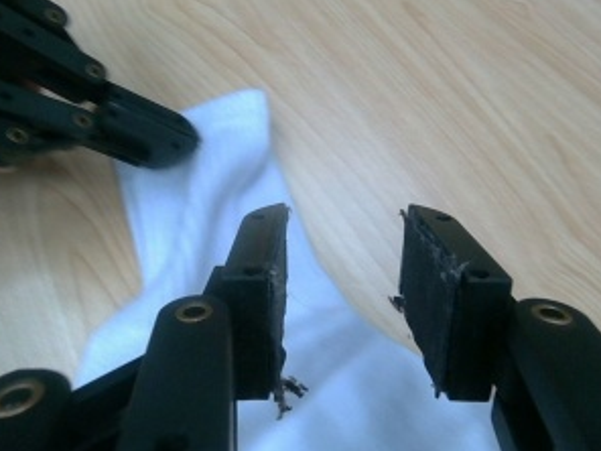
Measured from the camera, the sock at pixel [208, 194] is 7.4 in away.
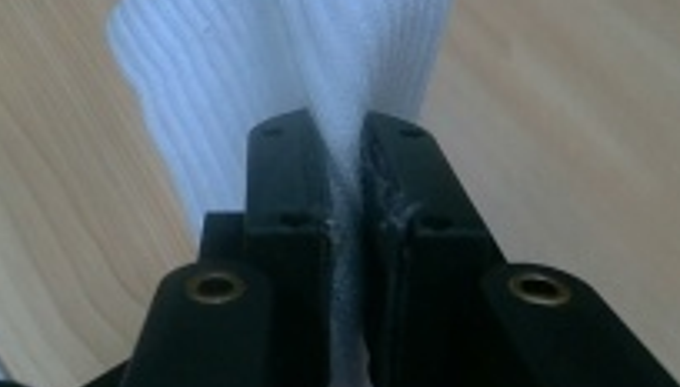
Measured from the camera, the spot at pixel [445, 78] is 10.0 in away.
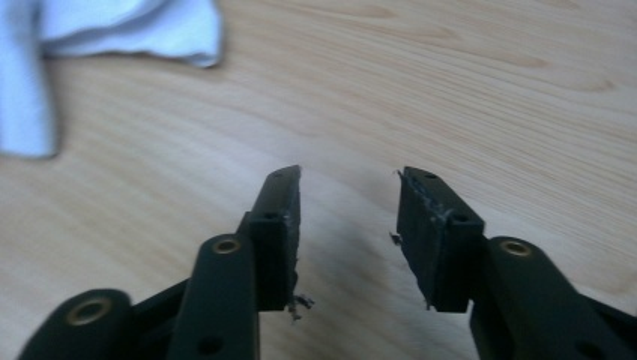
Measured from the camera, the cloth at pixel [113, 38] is 6.2 in away.
